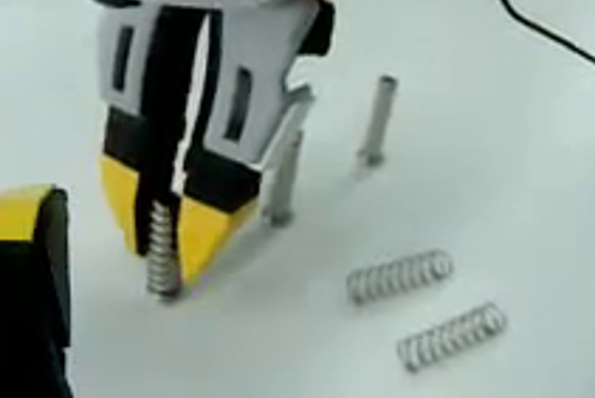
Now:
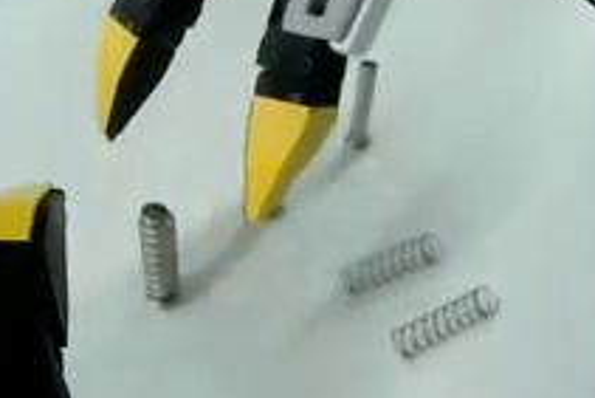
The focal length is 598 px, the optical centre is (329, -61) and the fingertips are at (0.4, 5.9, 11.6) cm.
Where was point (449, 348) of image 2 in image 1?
[454, 362]
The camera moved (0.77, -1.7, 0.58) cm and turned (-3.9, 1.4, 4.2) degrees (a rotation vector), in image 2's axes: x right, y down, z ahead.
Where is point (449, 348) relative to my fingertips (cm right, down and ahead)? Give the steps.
In image 1: (454, 362)
Lens distortion: significant, but it mostly cancels in the depth
Without the rotation = (454, 362) rotated by (3.9, -1.4, -4.2) degrees = (461, 293)
Parallax in y = 293 − 348 = -55 px
Pixels from centre = 293 − (-61) = 354 px
Depth = (focal length × move down − pixels from centre × move ahead) ÷ parallax = (598 × (-1.7) − 354 × 0.58) ÷ (-55) = (-1016.6 − 205.32) ÷ (-55) = -1221.92 ÷ (-55) = 22.2 cm
Right of the camera ≈ 5.5 cm
Down from the camera ≈ 18.7 cm
From the fingertips = (right, down, depth) − fingertips = (5.5, 18.7, 22.2) − (0.4, 5.9, 11.6) = (5.1, 12.8, 10.6) cm
Between the fingers? no
